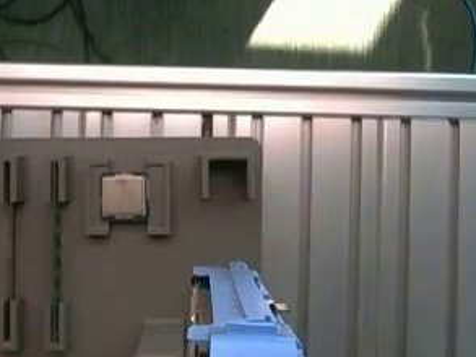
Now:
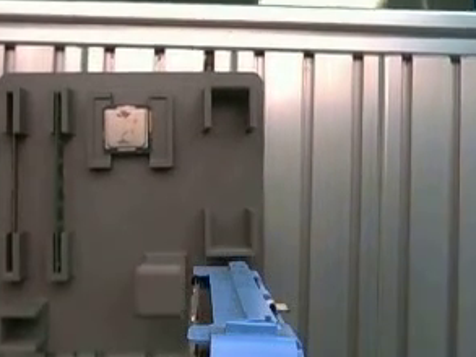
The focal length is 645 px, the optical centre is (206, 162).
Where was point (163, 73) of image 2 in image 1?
[160, 139]
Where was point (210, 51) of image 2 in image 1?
[208, 115]
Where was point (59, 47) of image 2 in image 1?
[56, 111]
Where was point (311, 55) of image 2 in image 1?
[309, 119]
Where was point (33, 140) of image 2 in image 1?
[30, 208]
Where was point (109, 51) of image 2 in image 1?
[107, 115]
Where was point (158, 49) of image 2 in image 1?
[156, 113]
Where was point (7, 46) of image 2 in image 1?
[4, 110]
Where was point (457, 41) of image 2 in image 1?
[455, 104]
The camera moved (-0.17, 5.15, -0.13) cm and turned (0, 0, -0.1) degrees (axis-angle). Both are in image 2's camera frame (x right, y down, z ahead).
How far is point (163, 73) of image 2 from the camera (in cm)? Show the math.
In image 1: (160, 139)
Lens distortion: small
With the camera's turn undone = (160, 139) rotated by (0, 0, 0.1) degrees = (160, 139)
Parallax in y = 139 − 73 = 66 px
Pixels from centre = 139 − 162 = -23 px
Depth = (focal length × move down − pixels from centre × move ahead) / parallax = (645 × 5.15 − (-23) × (-0.13)) / 66 = (3321.75 − 2.99) / 66 = 3318.76 / 66 = 50.3 cm
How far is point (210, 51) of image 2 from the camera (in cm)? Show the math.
In image 1: (208, 115)
Lens distortion: small
With the camera's turn undone = (208, 115) rotated by (0, 0, 0.1) degrees = (208, 115)
Parallax in y = 115 − 51 = 64 px
Pixels from centre = 115 − 162 = -47 px
Depth = (focal length × move down − pixels from centre × move ahead) / parallax = (645 × 5.15 − (-47) × (-0.13)) / 64 = (3321.75 − 6.11) / 64 = 3315.64 / 64 = 51.8 cm
